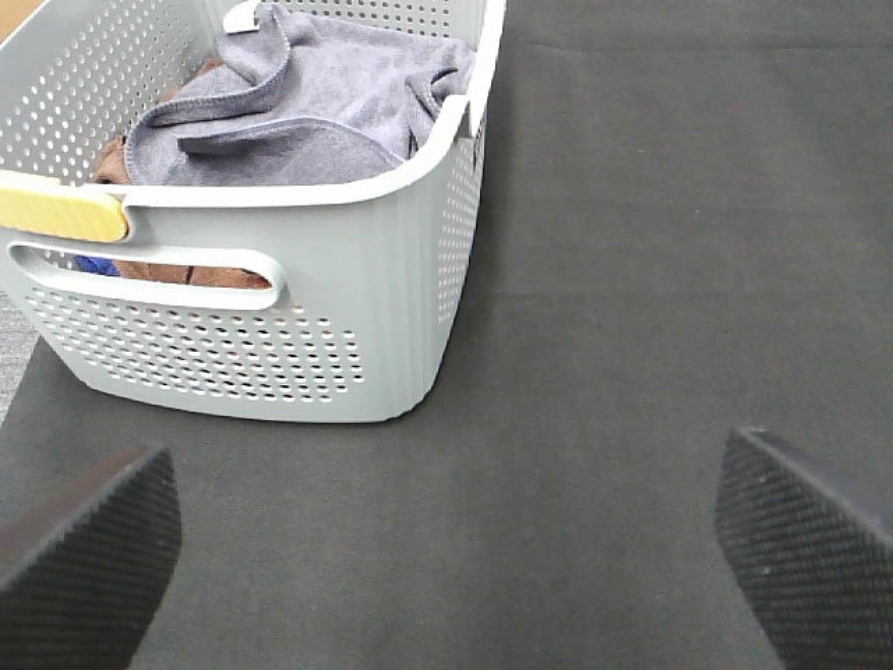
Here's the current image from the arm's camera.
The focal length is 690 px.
- To avoid a collision with the slate-grey towel at (314, 105), should the gripper sidestep left or right?
- Right.
- which way do i move the gripper sideways to get away from the grey perforated basket at (336, 328)?
- Right.
- If the gripper moves 100 centimetres straight forward, do its fingertips undershoot the position level with the slate-grey towel at (314, 105)? (Y/N)
- N.
- Looking at the picture, is the grey perforated basket at (336, 328) down or up from the slate-grey towel at (314, 105)? Just say which.
- Down.
- is the slate-grey towel at (314, 105) farther from the camera than the grey perforated basket at (336, 328) or closer? one word please
- Farther.
